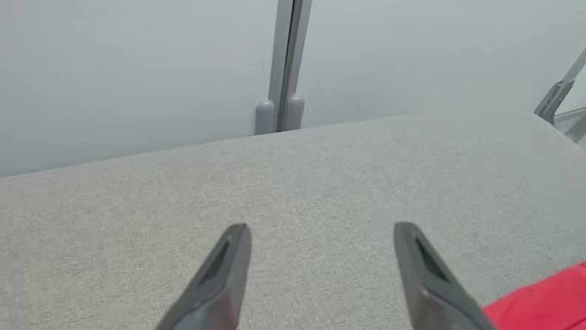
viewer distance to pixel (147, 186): 396 millimetres.
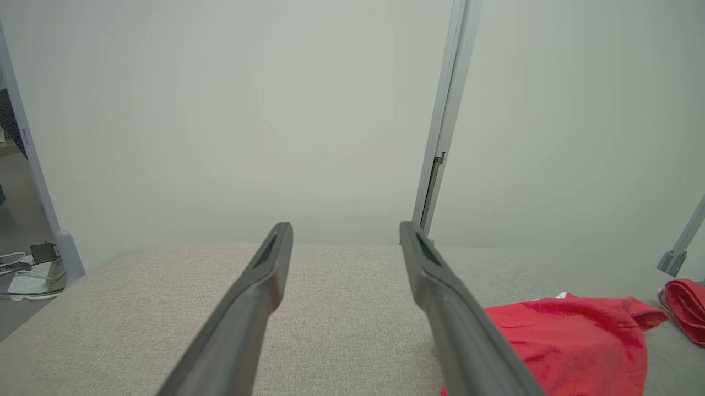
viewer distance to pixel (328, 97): 640 millimetres.
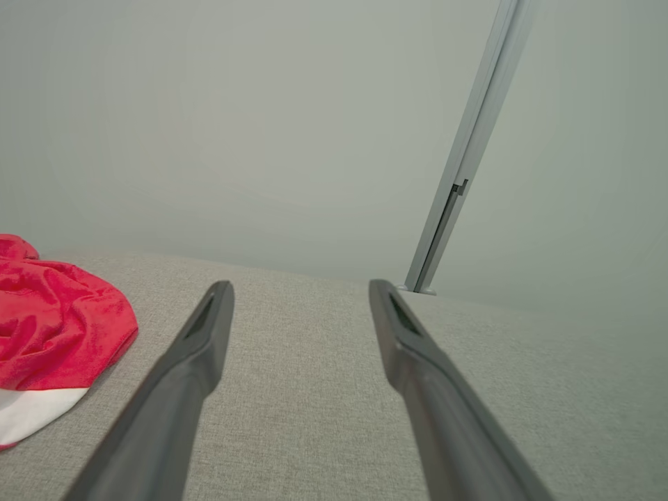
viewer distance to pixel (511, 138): 707 millimetres.
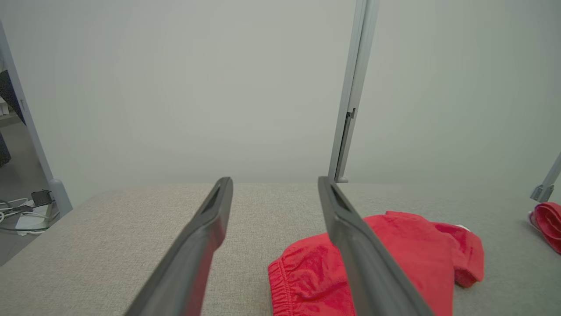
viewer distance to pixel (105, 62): 582 millimetres.
